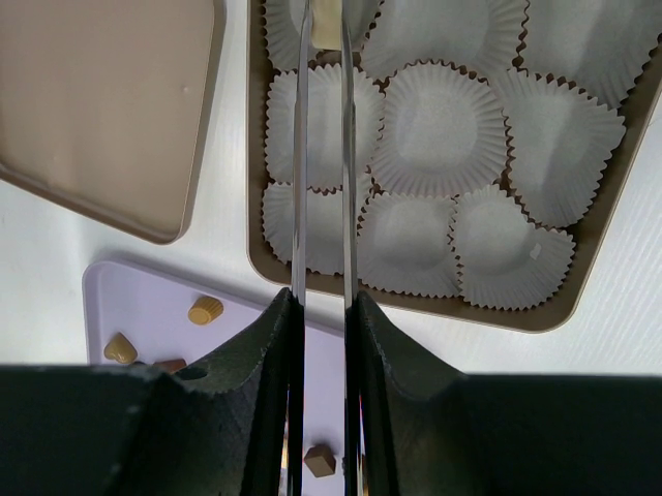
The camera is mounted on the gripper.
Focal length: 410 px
* **excess range of the spot at (x=2, y=284) relative to the spot at (x=561, y=197):** 15.9 cm.
* **lens-to-spot at (x=415, y=53) distance:** 21.0 cm.
* **the spot at (x=382, y=41) distance to camera:** 20.9 cm.
* **depth of the spot at (x=593, y=248):** 19.9 cm.
* **the spot at (x=330, y=162)/the spot at (x=461, y=30) farther from lens:** The spot at (x=330, y=162).
